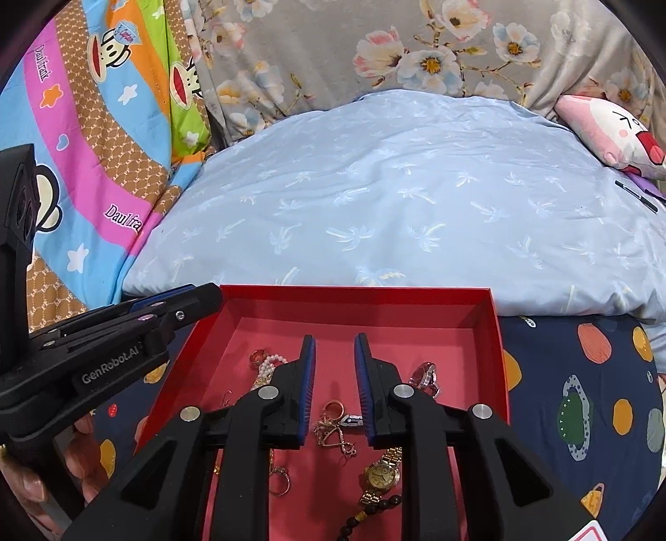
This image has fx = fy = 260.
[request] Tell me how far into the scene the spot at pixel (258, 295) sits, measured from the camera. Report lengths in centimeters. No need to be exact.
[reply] about 23cm
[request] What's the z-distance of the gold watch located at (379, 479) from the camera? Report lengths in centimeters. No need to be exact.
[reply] about 12cm
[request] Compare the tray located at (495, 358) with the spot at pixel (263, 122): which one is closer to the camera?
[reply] the tray located at (495, 358)
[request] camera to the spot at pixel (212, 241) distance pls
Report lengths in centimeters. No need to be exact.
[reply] about 32cm
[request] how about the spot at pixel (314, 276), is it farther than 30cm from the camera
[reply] nope
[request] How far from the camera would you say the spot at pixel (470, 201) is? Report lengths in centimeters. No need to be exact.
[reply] about 27cm
